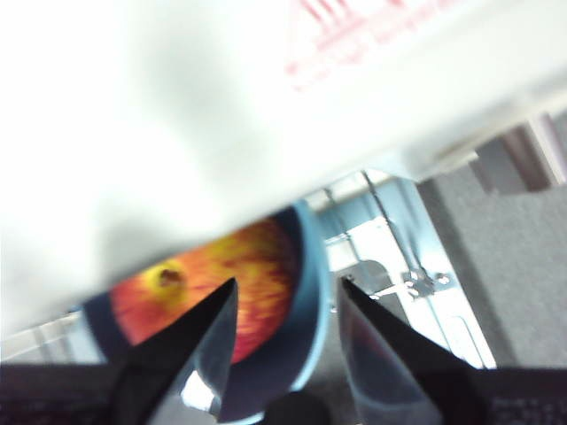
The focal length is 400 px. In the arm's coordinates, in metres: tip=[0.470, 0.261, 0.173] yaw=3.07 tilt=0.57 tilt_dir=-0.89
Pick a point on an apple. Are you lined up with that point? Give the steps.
Apple: pixel (257, 256)
Going straight down, the gripper lands at: (315, 279)
Offset right in the picture ≈ -0.022 m
Offset up in the picture ≈ 0.008 m
Picture right, in the arm's axes = (cos(yaw), sin(yaw)) = (cos(3.07), sin(3.07)) = (-0.997, 0.072)
Picture up, in the arm's axes = (-sin(yaw), cos(yaw)) = (-0.072, -0.997)
Move = offset right × picture right + offset up × picture up = -0.022 × (-0.997, 0.072) + 0.008 × (-0.072, -0.997) = (0.021, -0.010) m
Target = tip + move = (0.470, 0.261) + (0.021, -0.010) = (0.491, 0.251) m
Length of the move = √(0.021² + (-0.010)²) = 0.023 m
Lined up (within 0.02 m)? 0.023 ≥ 0.02, so no
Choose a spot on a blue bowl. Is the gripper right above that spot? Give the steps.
Blue bowl: pixel (280, 367)
Going straight down, the gripper lands at: (315, 279)
Offset right in the picture ≈ -0.014 m
Offset up in the picture ≈ -0.035 m
Picture right, in the arm's axes = (cos(yaw), sin(yaw)) = (cos(3.07), sin(3.07)) = (-0.997, 0.072)
Picture up, in the arm's axes = (-sin(yaw), cos(yaw)) = (-0.072, -0.997)
Move = offset right × picture right + offset up × picture up = -0.014 × (-0.997, 0.072) + (-0.035) × (-0.072, -0.997) = (0.016, 0.034) m
Target = tip + move = (0.470, 0.261) + (0.016, 0.034) = (0.486, 0.295) m
Length of the move = √(0.016² + 0.034²) = 0.038 m
Lined up (within 0.02 m)? 0.038 ≥ 0.02, so no
